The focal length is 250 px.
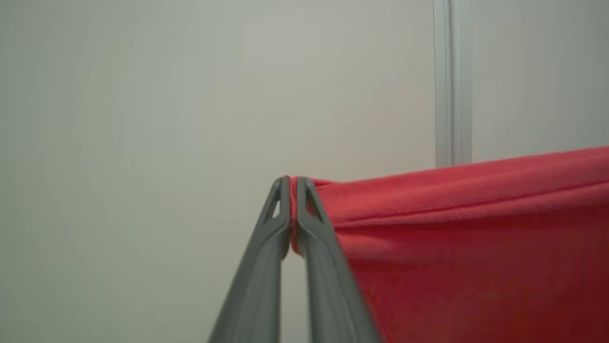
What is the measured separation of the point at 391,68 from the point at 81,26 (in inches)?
24.35

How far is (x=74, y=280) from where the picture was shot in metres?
0.49

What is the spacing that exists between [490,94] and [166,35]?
2.036 ft

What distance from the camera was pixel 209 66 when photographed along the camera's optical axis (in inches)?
18.18

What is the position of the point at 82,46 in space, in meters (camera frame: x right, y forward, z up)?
(-0.448, 0.464, 0.253)

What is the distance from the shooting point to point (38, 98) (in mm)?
471

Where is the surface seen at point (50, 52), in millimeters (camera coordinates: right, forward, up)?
(-516, 460, 242)

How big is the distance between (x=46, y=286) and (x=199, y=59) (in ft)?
1.92

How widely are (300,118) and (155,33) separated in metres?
0.33

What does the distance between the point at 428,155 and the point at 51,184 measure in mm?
751

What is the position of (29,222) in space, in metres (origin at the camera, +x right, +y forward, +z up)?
(-0.590, 0.488, -0.110)

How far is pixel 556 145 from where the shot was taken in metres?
0.44

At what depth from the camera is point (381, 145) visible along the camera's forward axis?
0.46 meters

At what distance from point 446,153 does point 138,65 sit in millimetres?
609

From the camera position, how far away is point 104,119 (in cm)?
46.9

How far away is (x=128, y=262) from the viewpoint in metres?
0.48

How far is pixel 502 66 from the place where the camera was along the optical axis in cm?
44.8

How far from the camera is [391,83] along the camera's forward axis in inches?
17.98
